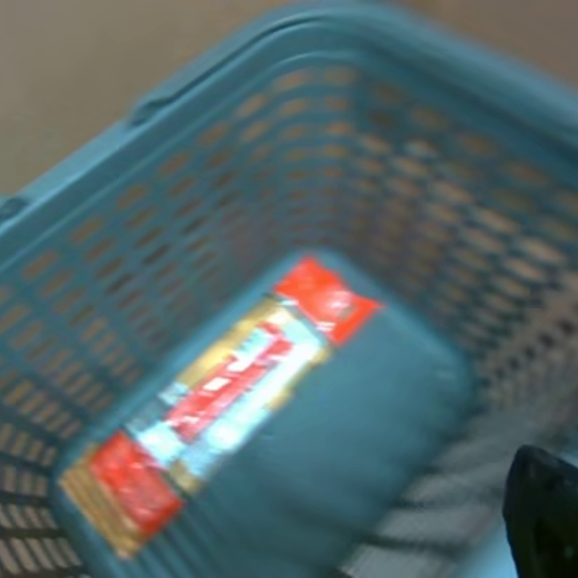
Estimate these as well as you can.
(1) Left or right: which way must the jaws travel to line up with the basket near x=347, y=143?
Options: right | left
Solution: right
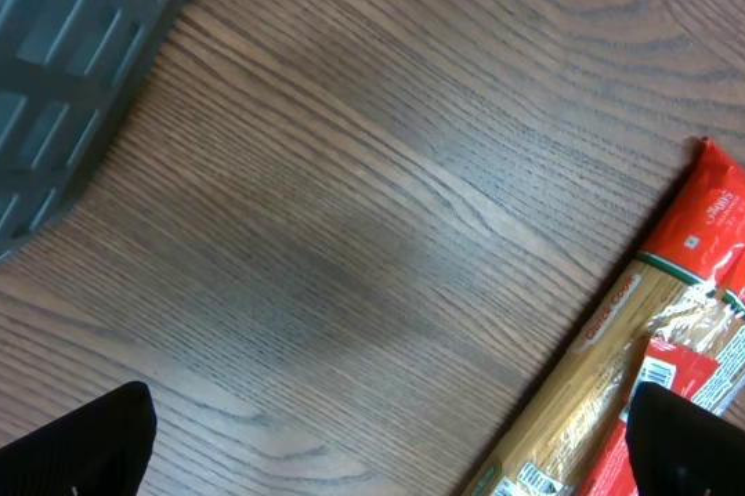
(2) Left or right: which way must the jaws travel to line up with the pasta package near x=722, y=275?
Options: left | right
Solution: right
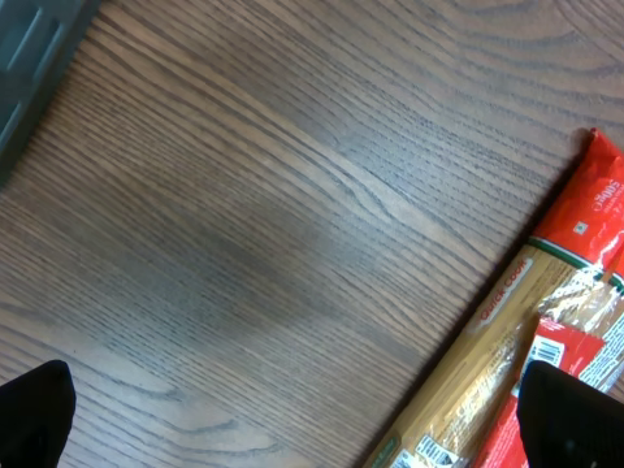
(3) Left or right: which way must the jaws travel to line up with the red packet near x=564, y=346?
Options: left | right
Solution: right
